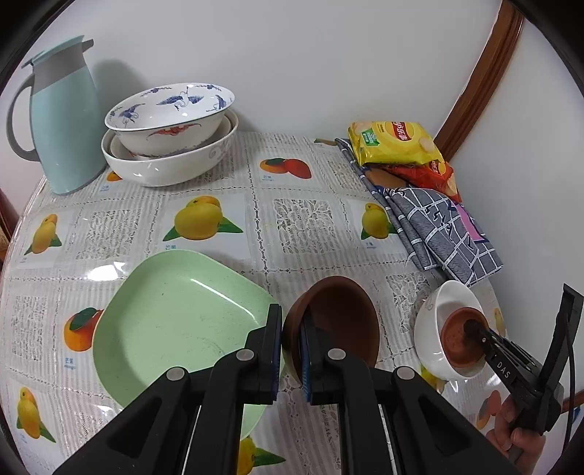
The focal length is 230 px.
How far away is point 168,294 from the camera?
17.4 centimetres

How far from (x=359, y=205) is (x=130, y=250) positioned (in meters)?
0.307

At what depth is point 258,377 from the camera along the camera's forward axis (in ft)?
0.223

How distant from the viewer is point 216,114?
0.208m

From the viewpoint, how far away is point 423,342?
0.192 meters

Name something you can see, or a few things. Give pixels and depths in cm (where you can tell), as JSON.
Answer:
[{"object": "green square plate", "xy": [172, 322], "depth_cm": 16.5}, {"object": "fruit-print tablecloth", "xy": [303, 219], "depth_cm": 27.8}, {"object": "white bowl", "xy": [431, 329], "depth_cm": 18.2}, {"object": "pale blue jug", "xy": [62, 121]}, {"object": "folded grey checked cloth", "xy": [438, 230], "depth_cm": 26.6}, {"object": "brown bowl", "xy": [336, 318], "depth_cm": 12.9}]

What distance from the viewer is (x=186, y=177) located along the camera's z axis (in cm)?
23.8

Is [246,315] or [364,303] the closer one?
[364,303]

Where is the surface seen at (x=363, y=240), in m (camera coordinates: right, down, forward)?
(0.102, -0.019, 0.292)

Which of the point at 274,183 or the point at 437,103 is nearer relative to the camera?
the point at 274,183

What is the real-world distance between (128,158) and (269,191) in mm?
195

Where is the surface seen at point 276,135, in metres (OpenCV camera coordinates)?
(-0.022, -0.231, 0.392)

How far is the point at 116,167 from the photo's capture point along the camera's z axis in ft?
0.616

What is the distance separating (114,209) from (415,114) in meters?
0.648

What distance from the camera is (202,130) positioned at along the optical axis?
215 mm

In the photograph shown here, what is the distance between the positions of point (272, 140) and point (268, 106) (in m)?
0.072

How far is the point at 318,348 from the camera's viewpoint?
0.262ft

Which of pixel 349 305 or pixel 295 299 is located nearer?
pixel 349 305
